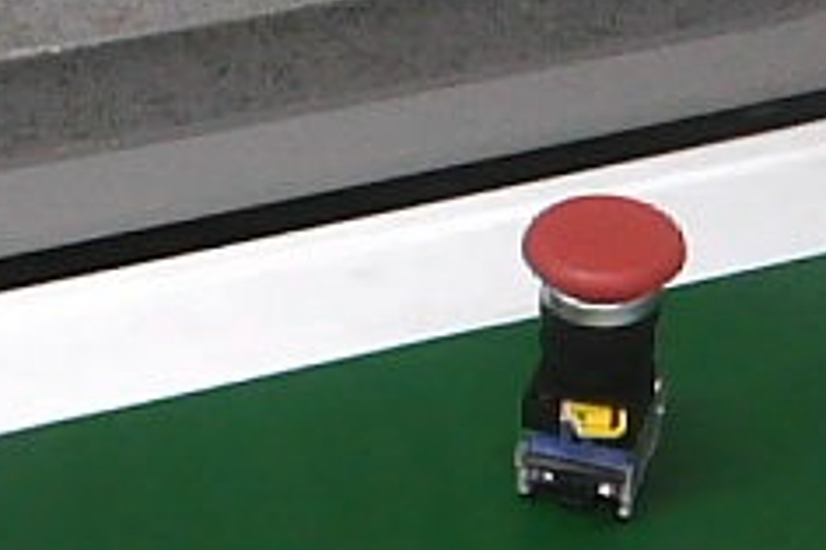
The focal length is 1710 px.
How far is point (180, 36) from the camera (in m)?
0.592
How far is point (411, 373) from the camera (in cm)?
48.5
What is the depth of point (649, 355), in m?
0.410
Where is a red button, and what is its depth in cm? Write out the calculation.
Position in the image: (596, 246)
Endpoints: (526, 250), (684, 250)
Size in the image = 684 - 526 = 158 px
True size ~ 3.6 cm
Distance from the camera = focal length * true size / size in the image = 1710 * 3.6 / 158 = 39.0 cm
